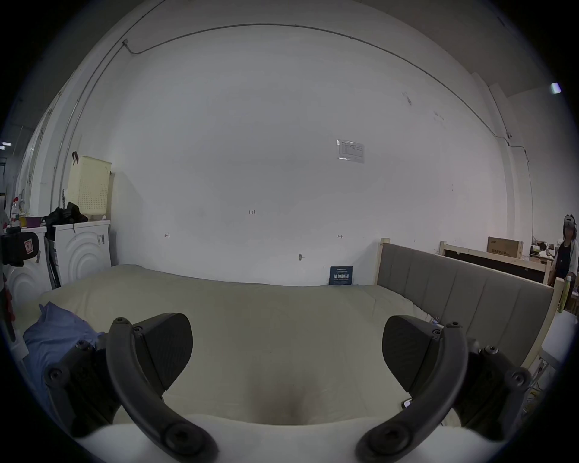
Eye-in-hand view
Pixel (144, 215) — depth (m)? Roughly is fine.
1.02 meters
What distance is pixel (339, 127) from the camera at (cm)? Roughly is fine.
112 centimeters
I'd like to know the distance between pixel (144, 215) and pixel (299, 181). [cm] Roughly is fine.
122 centimeters
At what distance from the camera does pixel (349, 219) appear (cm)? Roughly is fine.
118 centimeters
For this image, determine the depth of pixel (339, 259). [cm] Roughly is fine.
119 centimeters
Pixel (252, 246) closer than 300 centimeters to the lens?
Yes
